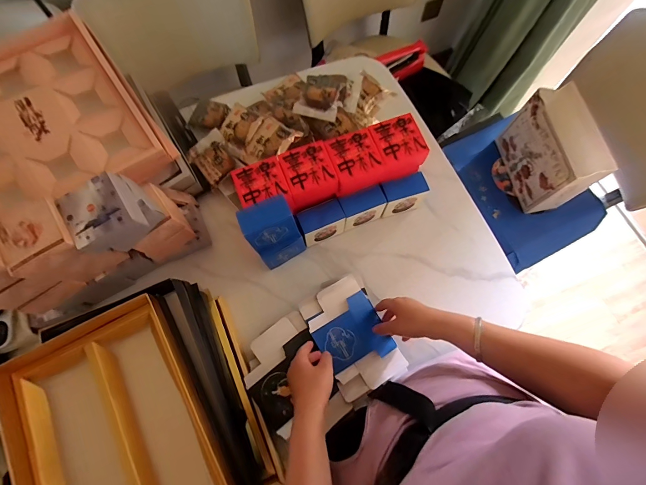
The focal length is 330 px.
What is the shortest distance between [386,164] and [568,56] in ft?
4.583

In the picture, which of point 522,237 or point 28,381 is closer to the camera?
point 28,381

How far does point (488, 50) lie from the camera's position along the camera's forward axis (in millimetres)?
1258

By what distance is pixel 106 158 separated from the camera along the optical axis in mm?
603

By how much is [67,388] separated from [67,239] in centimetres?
23.9

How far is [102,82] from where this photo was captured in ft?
1.997

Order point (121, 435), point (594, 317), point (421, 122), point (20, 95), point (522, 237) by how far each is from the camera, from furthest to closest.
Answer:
point (594, 317)
point (522, 237)
point (421, 122)
point (20, 95)
point (121, 435)

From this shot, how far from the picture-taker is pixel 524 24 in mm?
1144

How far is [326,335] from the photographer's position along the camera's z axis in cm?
60.4

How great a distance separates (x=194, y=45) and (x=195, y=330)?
0.830 meters

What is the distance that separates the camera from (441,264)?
0.690 m

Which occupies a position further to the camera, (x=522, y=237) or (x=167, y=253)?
(x=522, y=237)

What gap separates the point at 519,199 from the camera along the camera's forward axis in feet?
3.252

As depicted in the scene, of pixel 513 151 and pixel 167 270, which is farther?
pixel 513 151

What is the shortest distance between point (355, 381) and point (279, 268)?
0.850 ft

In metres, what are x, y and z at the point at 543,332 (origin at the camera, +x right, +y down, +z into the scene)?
(0.945, 0.385, 1.438)

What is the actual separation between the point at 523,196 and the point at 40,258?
1.118m

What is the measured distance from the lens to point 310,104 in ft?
2.324

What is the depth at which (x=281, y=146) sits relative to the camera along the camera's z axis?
0.695 meters

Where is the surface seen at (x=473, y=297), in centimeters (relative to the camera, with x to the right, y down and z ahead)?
(30.2, 10.9, 67.0)

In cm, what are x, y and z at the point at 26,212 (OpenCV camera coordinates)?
(-41.3, -4.2, 45.2)

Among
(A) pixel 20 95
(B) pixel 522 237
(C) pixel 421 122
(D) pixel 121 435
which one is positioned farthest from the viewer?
(B) pixel 522 237

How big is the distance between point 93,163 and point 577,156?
3.598ft
